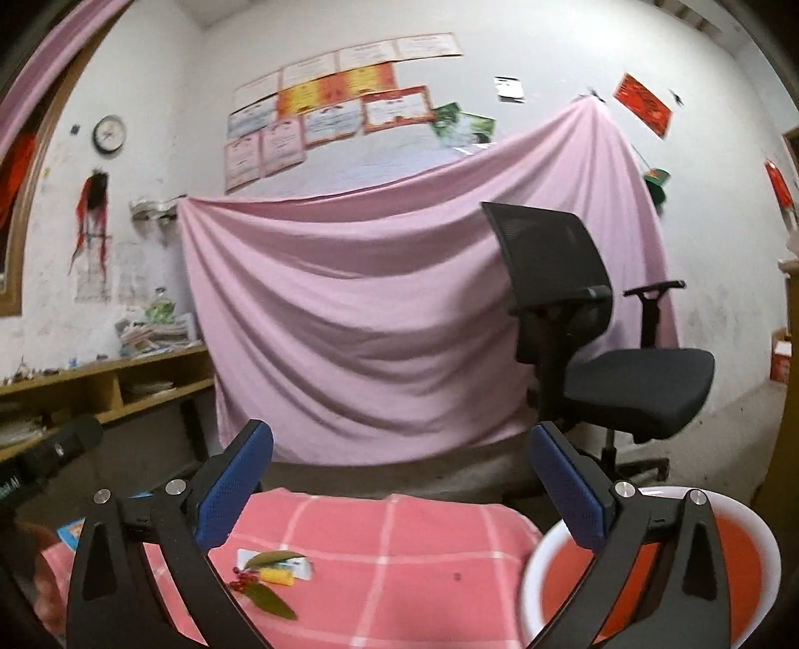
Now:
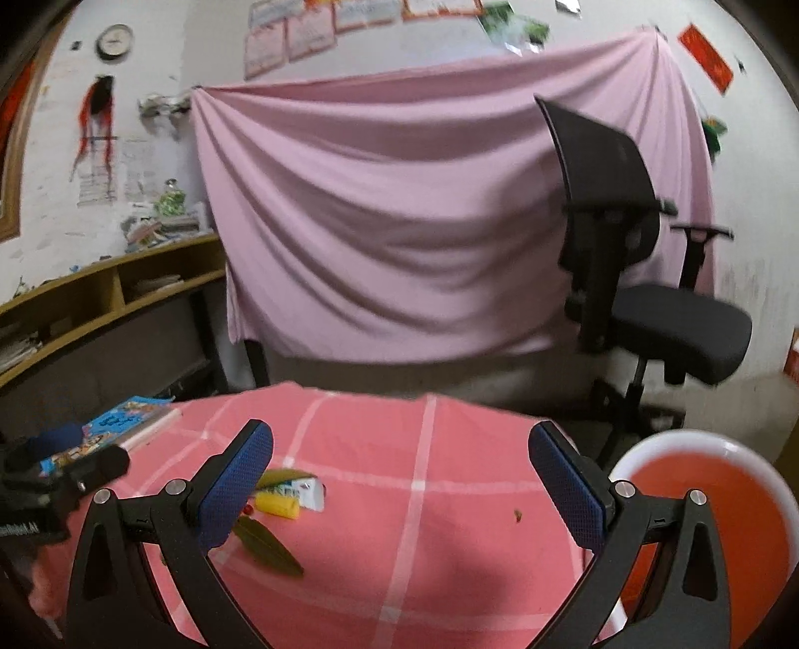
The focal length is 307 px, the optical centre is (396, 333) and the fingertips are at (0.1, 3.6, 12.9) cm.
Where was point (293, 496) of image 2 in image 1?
[289, 570]
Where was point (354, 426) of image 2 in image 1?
[333, 521]
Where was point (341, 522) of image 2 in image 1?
[324, 587]
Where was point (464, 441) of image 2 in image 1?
[418, 527]
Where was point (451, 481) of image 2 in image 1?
[407, 555]
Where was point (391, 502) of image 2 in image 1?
[362, 572]
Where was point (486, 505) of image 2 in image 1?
[434, 571]
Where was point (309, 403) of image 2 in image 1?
[297, 505]
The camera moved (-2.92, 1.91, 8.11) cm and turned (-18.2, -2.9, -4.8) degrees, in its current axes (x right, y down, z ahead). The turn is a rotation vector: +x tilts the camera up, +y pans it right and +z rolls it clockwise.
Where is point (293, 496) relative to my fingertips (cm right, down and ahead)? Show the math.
In image 1: (289, 570)
Lens distortion: too large to triangulate
Estimated depth ~ 17.6 cm
Right of the camera ~ -6.9 cm
Down from the camera ~ 10.9 cm
From the fingertips = (right, down, depth) - fingertips = (-6.9, 10.9, 17.6) - (0.1, 3.6, 12.9) = (-7.0, 7.3, 4.7) cm
Is that point where the fingertips would close? no
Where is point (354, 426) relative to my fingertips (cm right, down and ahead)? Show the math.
In image 1: (333, 521)
Lens distortion: too large to triangulate
Estimated depth ~ 25.0 cm
Right of the camera ~ -3.6 cm
Down from the camera ~ 7.9 cm
From the fingertips = (right, down, depth) - fingertips = (-3.6, 7.9, 25.0) - (0.1, 3.6, 12.9) = (-3.7, 4.3, 12.1) cm
Is that point where the fingertips would close? no
